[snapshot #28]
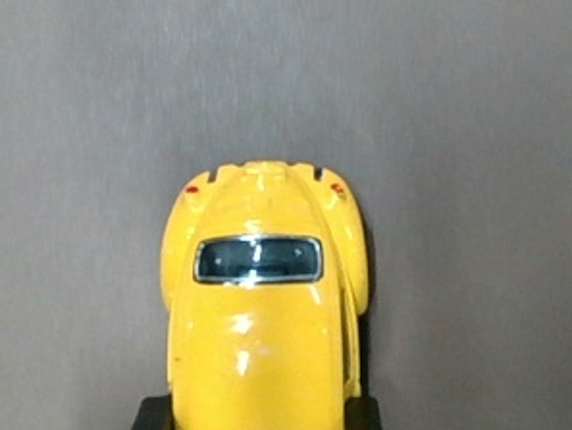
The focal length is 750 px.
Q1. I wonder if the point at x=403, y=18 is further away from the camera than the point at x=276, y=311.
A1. Yes

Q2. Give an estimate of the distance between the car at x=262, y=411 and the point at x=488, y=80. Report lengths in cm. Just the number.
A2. 9.5

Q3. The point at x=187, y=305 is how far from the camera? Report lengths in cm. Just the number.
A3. 15.3

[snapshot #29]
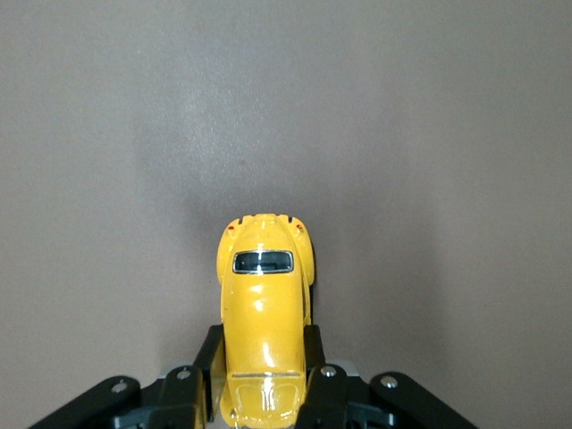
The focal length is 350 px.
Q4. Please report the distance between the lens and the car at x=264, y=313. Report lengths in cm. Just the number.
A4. 14.4

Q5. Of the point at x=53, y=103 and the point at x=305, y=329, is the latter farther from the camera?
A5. No

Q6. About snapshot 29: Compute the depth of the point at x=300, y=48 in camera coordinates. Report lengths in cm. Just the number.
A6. 18.4

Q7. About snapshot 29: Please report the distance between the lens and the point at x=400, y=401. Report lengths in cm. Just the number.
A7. 9.9

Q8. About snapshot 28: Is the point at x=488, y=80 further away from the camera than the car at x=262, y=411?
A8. Yes

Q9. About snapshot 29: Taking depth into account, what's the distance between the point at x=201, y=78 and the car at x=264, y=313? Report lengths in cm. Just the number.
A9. 12.5

